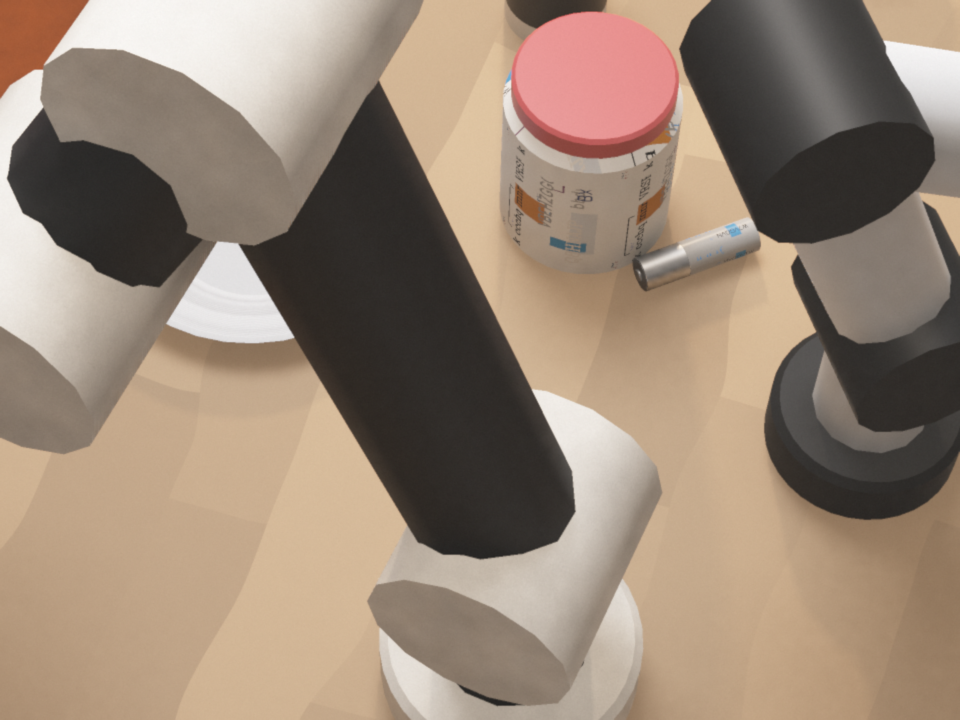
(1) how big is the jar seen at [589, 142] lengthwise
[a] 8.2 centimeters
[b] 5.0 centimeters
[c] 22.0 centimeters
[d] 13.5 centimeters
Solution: d
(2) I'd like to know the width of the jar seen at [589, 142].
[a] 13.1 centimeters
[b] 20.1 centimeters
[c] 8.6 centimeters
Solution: c
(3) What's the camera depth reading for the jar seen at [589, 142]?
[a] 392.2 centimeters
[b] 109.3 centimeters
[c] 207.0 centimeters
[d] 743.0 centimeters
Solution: b
